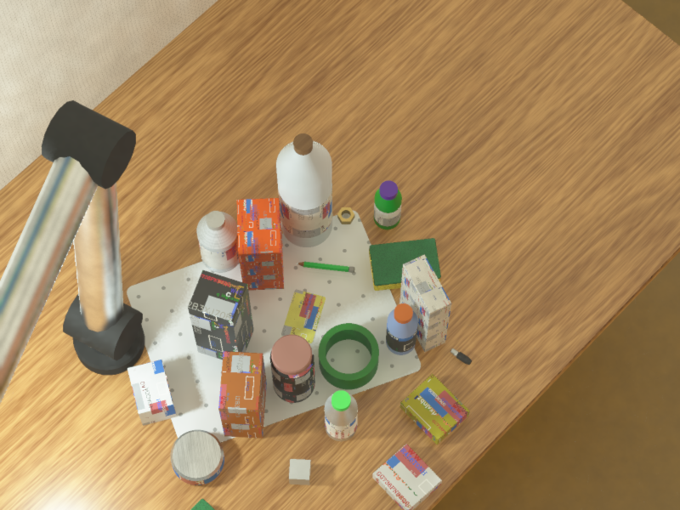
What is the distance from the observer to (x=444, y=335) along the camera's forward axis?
9.178 ft

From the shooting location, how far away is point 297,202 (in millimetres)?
2737

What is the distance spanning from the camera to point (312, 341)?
2836 mm

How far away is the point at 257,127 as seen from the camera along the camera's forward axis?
2992mm

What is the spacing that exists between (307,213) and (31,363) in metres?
0.520

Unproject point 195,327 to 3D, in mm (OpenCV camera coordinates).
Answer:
(-229, 115, 2717)

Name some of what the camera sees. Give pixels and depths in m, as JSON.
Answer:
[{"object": "bottle", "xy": [401, 330], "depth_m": 2.733}, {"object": "pencil", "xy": [327, 267], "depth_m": 2.878}]

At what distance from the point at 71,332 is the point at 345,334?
445 mm

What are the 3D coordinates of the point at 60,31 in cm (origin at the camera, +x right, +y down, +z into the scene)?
(-44.6, -35.8, 273.4)

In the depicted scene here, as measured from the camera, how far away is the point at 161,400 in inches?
107.47

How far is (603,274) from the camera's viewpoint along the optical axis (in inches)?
113.53

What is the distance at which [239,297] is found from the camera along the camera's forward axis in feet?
8.679

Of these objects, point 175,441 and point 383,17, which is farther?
point 383,17

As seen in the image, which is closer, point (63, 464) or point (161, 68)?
point (63, 464)

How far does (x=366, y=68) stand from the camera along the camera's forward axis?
303.8 cm

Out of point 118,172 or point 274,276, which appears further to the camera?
point 274,276

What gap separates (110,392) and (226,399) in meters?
0.259

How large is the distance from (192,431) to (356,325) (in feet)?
1.041
